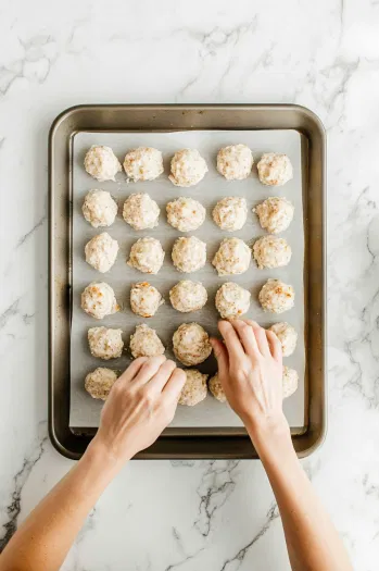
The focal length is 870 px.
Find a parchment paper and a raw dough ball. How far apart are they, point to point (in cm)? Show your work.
Parchment paper: at (167, 272), depth ≈ 112.5 cm
Raw dough ball: at (191, 344), depth ≈ 109.6 cm
Offset in the image plane ≈ 9.5 cm
Depth offset = 112.5 − 109.6 = 2.9 cm
Total distance = √(offset in the image plane² + depth offset²) = √(9.5² + 2.9²) = 9.9 cm
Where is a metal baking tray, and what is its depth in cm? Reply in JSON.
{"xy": [62, 268], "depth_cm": 111.7}
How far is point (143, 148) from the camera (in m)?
1.105
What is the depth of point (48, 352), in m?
1.111
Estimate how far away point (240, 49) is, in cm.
114.2
